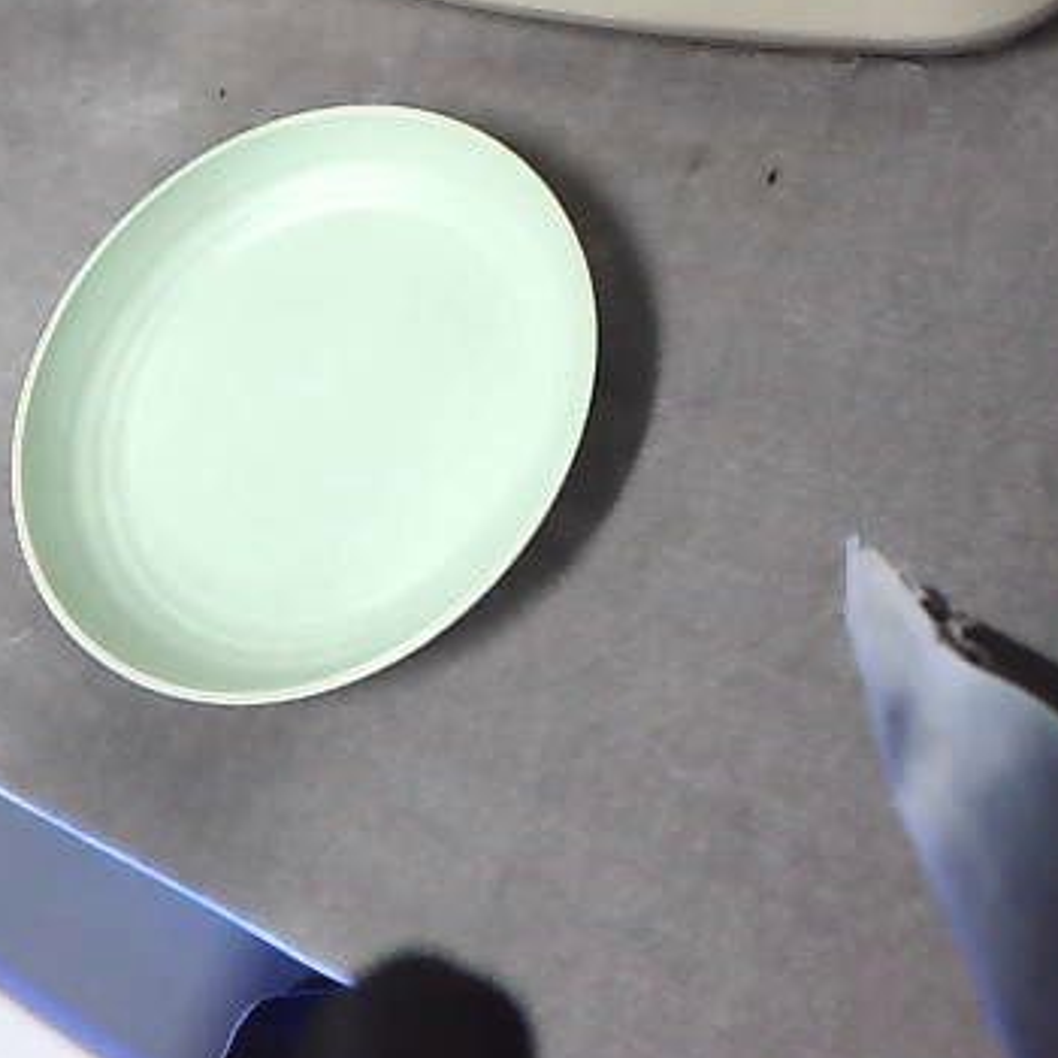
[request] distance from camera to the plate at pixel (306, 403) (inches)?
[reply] Relative to the camera, the plate at pixel (306, 403) sits at a depth of 16.9 in.
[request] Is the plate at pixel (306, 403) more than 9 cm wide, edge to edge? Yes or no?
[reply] Yes.
